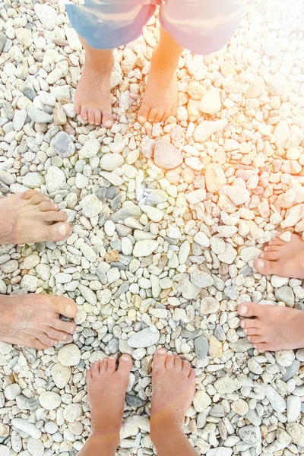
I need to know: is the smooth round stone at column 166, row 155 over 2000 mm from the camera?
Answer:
no
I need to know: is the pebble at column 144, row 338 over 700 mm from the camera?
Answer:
yes
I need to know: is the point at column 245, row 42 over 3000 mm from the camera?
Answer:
no
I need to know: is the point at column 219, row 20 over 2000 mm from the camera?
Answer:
no
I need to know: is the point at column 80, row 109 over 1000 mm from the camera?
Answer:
yes
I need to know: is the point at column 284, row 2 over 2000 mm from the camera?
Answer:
no
